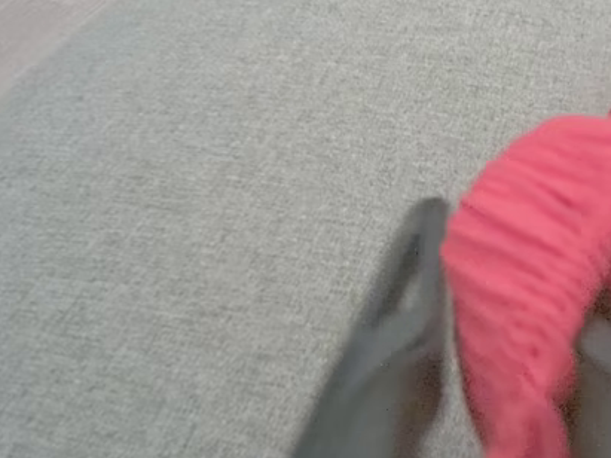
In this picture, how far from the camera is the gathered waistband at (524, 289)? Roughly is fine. about 8 cm
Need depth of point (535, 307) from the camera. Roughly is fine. about 8 cm
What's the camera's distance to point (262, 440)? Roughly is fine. about 17 cm
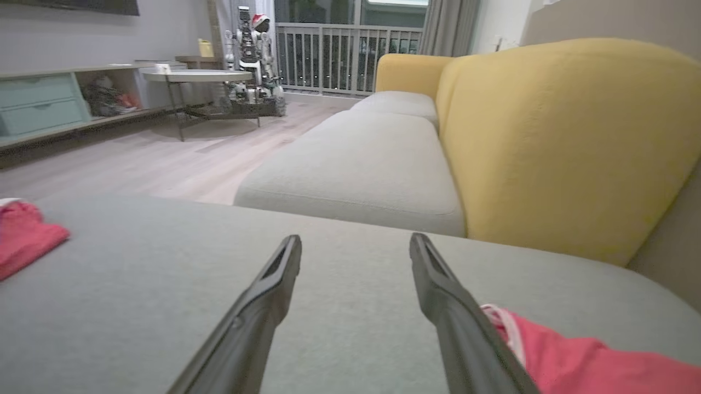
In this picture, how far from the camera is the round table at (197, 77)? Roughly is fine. about 183 cm
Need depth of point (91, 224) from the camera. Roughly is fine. about 40 cm
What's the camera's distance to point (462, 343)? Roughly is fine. about 7 cm
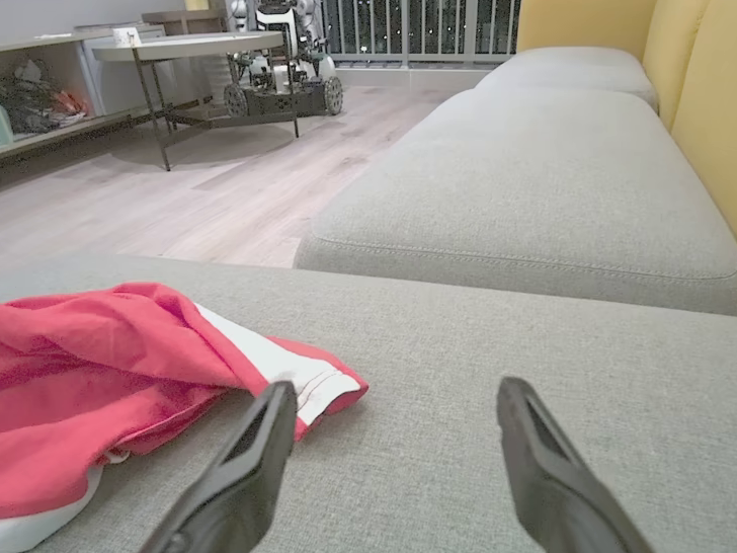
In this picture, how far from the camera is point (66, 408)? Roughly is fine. about 28 cm
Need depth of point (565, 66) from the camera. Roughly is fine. about 167 cm
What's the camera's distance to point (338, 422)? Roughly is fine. about 29 cm
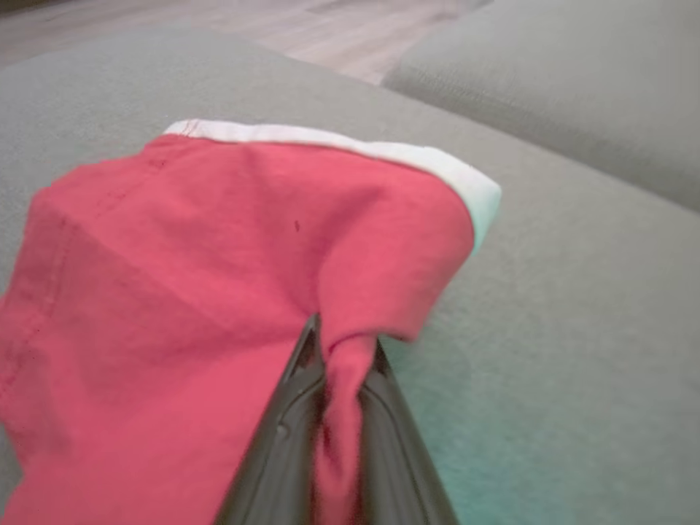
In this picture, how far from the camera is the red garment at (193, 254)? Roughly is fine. about 12 cm
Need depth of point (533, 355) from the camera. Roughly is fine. about 18 cm
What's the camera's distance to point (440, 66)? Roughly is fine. about 49 cm
